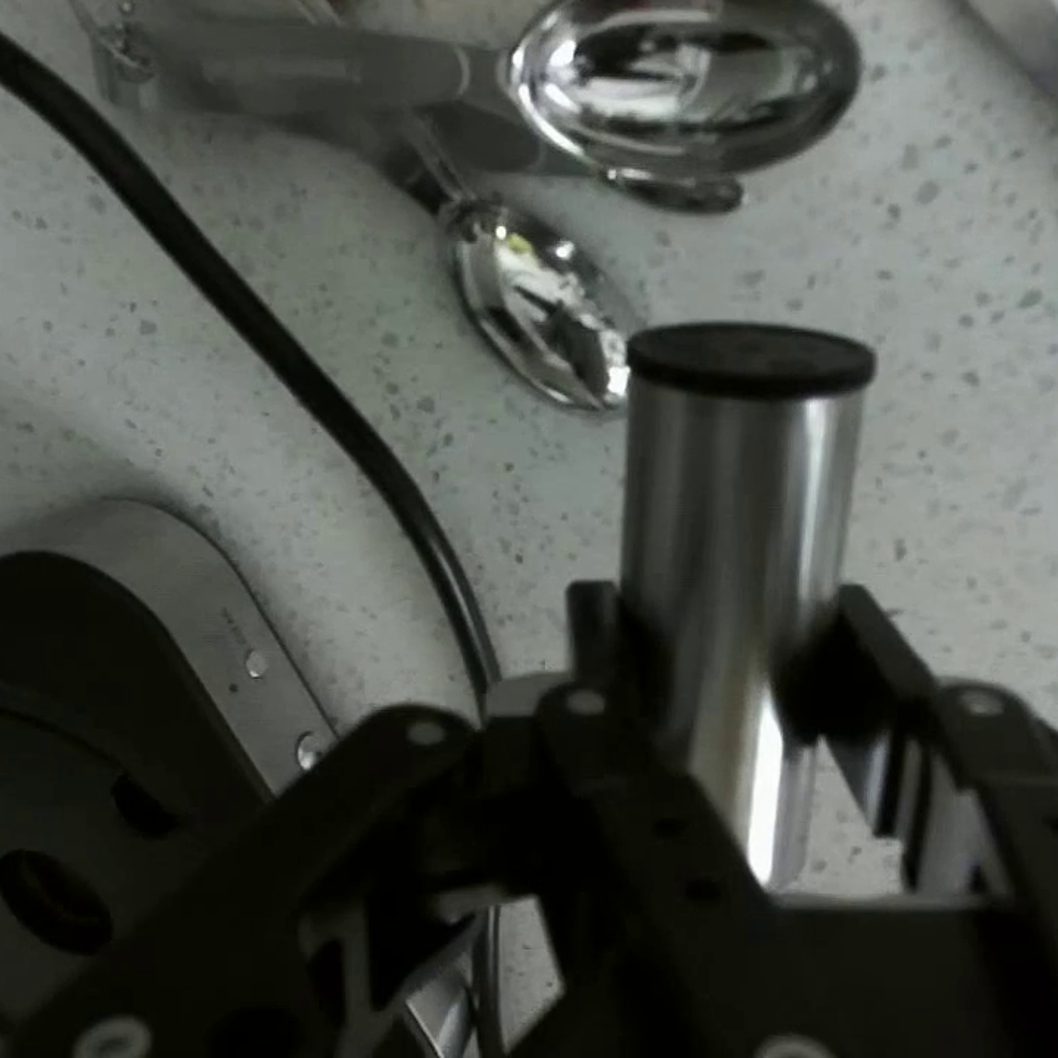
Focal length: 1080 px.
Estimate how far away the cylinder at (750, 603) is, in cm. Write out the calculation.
Physical size: about 2.9 cm
Edges: (619, 584), (831, 615)
Apparent size = sqrt((831 - 619)^2 + (615 - 584)^2) = 214 px
Depth = focal length * physical size / apparent size = 1080 * 2.9 / 214 = 14.6 cm
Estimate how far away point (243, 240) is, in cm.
21.5
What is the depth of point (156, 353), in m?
0.232
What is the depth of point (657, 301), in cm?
19.4
